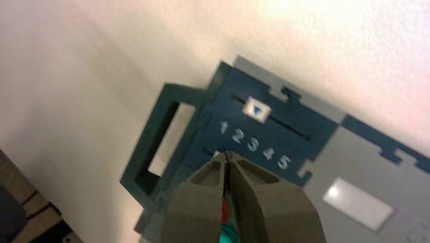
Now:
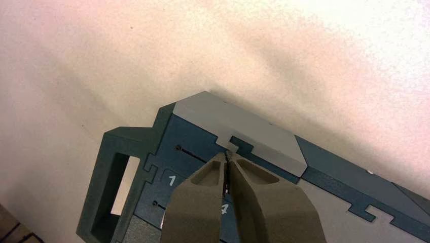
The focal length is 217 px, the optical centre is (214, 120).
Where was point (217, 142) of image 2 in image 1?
[269, 92]
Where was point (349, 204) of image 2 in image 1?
[380, 148]
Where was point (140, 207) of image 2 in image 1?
[190, 153]
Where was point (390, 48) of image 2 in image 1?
[408, 34]
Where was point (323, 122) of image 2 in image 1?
[347, 98]
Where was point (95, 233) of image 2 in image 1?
[138, 182]
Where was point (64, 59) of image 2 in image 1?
[110, 32]
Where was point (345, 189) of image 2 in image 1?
[378, 135]
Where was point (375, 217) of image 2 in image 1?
[402, 160]
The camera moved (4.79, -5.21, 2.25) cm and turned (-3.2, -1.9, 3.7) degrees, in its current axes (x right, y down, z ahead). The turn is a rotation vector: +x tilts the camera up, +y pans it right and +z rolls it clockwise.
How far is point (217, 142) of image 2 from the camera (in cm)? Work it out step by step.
Match in image 1: (269, 92)
Lens distortion: small
Without the rotation = (269, 92) rotated by (3.2, 1.9, -3.7) degrees = (275, 75)
Parallax in y = 75 - 142 = -67 px
Pixels from centre = 75 - 120 = -45 px
Depth = (focal length · move down - pixels from centre · move ahead) / parallax = (217 · (-5.21) - (-45) · 2.25) / (-67) = (-1130.57 - (-101.25)) / (-67) = -1029.32 / (-67) = 15.4 cm
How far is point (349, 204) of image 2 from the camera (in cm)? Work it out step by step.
Match in image 1: (380, 148)
Lens distortion: small
Without the rotation = (380, 148) rotated by (3.2, 1.9, -3.7) degrees = (392, 125)
Parallax in y = 125 - 204 = -79 px
Pixels from centre = 125 - 120 = 5 px
Depth = (focal length · move down - pixels from centre · move ahead) / parallax = (217 · (-5.21) - 5 · 2.25) / (-79) = (-1130.57 - 11.25) / (-79) = -1141.82 / (-79) = 14.5 cm
